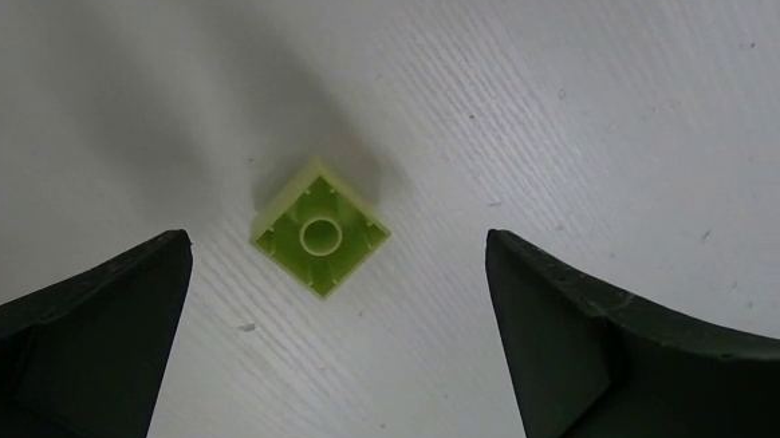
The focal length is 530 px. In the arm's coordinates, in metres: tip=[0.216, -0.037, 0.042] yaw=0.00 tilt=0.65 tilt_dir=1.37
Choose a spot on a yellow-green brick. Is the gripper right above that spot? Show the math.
Yellow-green brick: pixel (320, 229)
Spot straight below the gripper: (329, 225)
Gap right in the image ≈ -0.003 m
Gap up in the image ≈ -0.002 m
Image right, in the arm's axes = (cos(yaw), sin(yaw)) = (cos(0.00), sin(0.00)) = (1.000, 0.000)
Image up, in the arm's axes = (-sin(yaw), cos(yaw)) = (0.000, 1.000)
Move = gap right · image right + gap up · image up = -0.003 · (1.000, 0.000) + (-0.002) · (0.000, 1.000) = (-0.003, -0.002) m
Target = tip + move = (0.216, -0.037) + (-0.003, -0.002) = (0.213, -0.039) m
Length of the move = √((-0.003)² + (-0.002)²) = 0.004 m
Lined up (within 0.02 m)? 0.004 < 0.02, so yes
